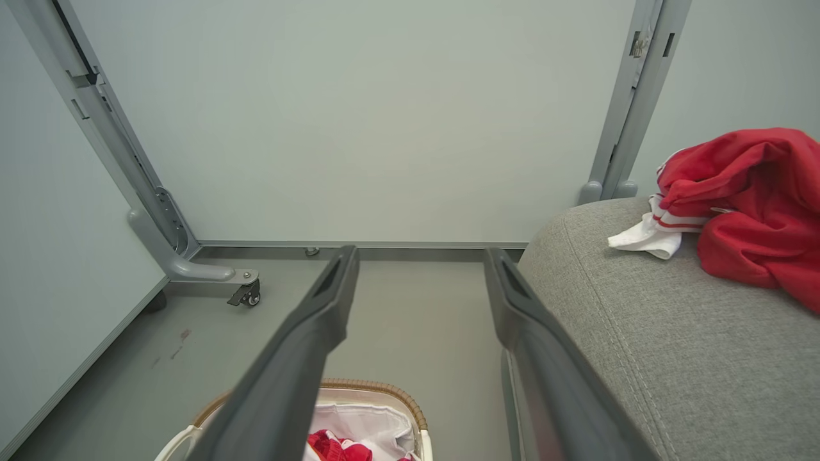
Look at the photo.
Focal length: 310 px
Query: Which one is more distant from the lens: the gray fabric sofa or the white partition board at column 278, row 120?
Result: the white partition board
